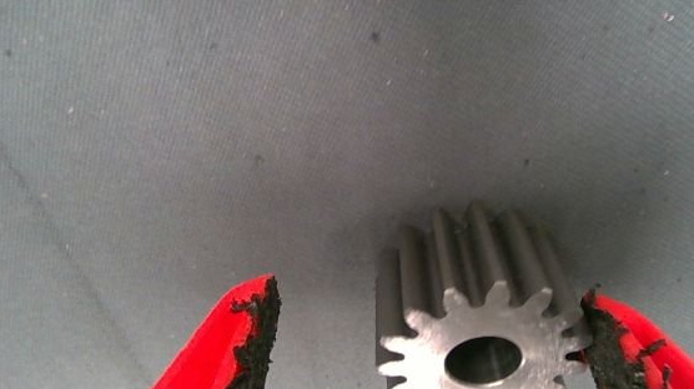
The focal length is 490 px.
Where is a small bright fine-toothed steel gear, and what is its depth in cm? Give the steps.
Location: (483, 332)
Edge pixels: (378, 345), (569, 283)
Size in the image = √((569 - 378)² + (345 - 283)²) = 201 px
Real size ≈ 3.8 cm
Distance = focal length × real size / size in the image = 490 × 3.8 / 201 = 9.3 cm
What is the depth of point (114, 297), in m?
0.123
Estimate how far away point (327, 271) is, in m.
0.118
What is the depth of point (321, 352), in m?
0.136
